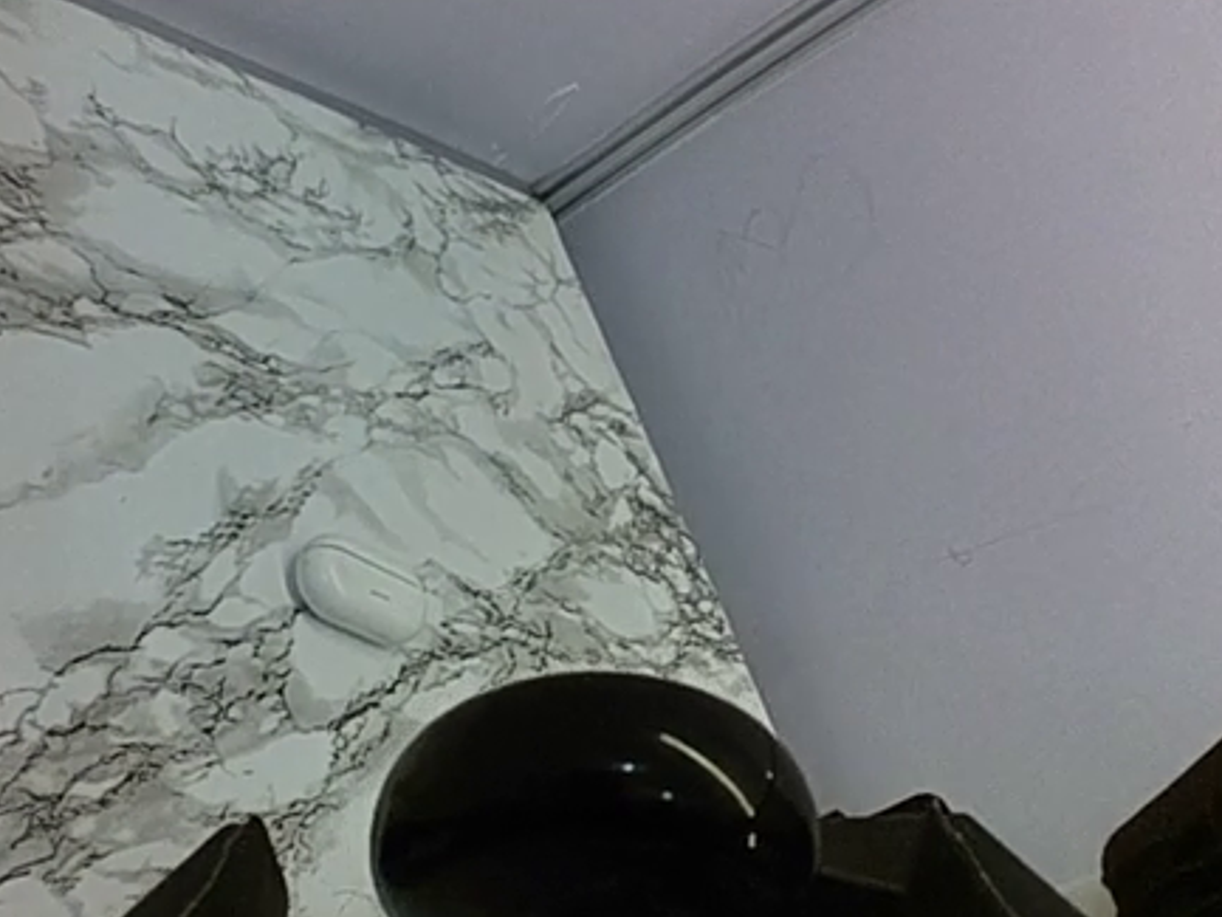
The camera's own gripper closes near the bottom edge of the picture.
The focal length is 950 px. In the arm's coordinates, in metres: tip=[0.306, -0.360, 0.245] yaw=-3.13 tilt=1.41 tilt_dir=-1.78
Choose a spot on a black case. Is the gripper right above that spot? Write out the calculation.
Black case: at (585, 814)
Spot straight below the gripper: (596, 879)
Error right in the image ≈ -0.014 m
Error up in the image ≈ 0.000 m
Image right, in the arm's axes = (cos(yaw), sin(yaw)) = (cos(-3.13), sin(-3.13)) = (-1.000, -0.012)
Image up, in the arm's axes = (-sin(yaw), cos(yaw)) = (0.012, -1.000)
Move = error right × image right + error up × image up = -0.014 × (-1.000, -0.012) + 0.000 × (0.012, -1.000) = (0.014, 0.000) m
New position = tip + move = (0.306, -0.360) + (0.014, 0.000) = (0.320, -0.360) m
Distance to move = √(0.014² + 0.000²) = 0.014 m
Lined up (within 0.02 m)? 0.014 < 0.02, so yes
